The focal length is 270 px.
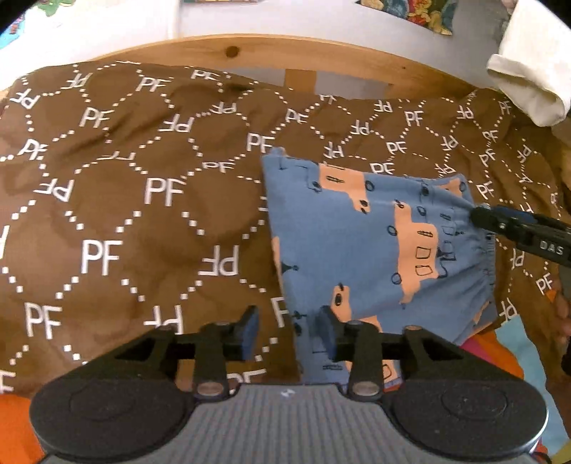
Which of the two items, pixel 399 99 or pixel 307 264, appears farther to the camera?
pixel 399 99

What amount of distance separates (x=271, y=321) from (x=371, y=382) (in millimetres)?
133

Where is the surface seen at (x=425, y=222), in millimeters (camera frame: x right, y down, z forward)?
(113, -21, 199)

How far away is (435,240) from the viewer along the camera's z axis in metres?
0.20

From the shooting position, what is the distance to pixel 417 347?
0.08 meters

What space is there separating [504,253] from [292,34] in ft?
1.47

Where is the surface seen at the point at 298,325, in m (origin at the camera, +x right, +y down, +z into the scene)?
(0.006, 0.047, 0.157)

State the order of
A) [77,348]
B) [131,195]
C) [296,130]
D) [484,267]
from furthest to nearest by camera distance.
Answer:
[296,130], [484,267], [131,195], [77,348]

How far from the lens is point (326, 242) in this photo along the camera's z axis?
18.6 centimetres

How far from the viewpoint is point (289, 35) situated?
293 millimetres

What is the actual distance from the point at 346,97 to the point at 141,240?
37.5 centimetres

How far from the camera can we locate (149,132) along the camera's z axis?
0.22m

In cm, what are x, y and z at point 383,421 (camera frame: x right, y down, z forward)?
(2.1, 3.8, 4.6)

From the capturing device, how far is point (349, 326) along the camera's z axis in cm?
10.1

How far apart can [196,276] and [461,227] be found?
234mm

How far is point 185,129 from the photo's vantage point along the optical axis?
23.9 centimetres

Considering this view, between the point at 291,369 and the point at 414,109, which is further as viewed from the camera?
the point at 414,109

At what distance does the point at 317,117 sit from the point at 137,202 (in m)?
0.26

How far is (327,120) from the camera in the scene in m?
0.33

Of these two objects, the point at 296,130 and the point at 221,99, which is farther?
the point at 296,130

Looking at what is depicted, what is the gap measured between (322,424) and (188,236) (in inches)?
6.83

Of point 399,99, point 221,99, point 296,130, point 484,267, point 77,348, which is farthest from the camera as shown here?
point 399,99

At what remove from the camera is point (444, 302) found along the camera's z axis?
186 millimetres
